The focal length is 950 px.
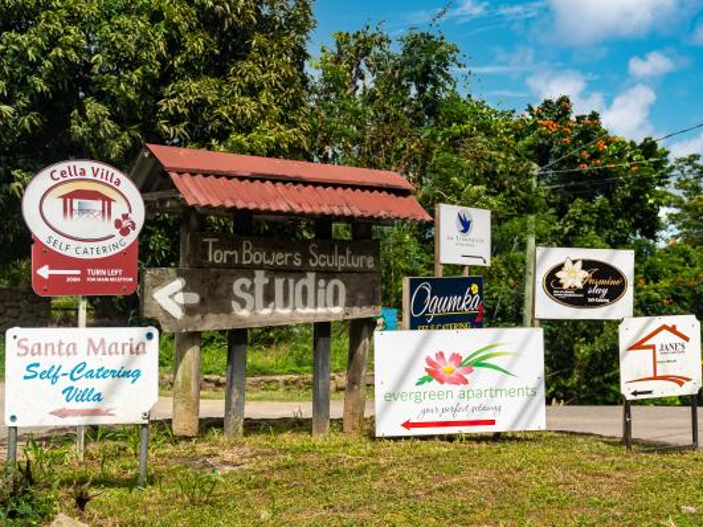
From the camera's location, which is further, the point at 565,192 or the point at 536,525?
the point at 565,192

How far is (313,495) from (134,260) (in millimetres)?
2548

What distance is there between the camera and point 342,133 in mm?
23090

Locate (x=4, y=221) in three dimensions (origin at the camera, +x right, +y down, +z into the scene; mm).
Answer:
(-7533, -909, 22100)

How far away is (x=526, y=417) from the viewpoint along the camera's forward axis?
9282 mm

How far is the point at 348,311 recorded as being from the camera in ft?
31.4

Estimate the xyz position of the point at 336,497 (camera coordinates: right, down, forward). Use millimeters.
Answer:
(-91, 1572, 6449)

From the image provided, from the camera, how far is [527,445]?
8.96m

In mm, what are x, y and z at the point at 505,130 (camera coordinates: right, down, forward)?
(4245, -3683, 26039)

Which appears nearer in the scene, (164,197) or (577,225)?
(164,197)

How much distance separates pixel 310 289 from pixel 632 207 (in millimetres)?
22309

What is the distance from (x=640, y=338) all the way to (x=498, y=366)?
1.42 m

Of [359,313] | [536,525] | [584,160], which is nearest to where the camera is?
[536,525]

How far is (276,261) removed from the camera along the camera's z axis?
914cm

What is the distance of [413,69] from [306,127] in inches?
172

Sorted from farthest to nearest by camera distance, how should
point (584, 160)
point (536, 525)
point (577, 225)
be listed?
point (584, 160), point (577, 225), point (536, 525)

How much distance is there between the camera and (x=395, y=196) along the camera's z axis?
971 centimetres

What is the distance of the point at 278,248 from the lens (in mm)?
9162

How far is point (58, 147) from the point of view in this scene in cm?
2185

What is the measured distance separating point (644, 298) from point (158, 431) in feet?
38.7

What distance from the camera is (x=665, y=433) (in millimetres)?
11575

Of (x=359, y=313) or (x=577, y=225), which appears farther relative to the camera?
(x=577, y=225)

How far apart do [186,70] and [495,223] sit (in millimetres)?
7510
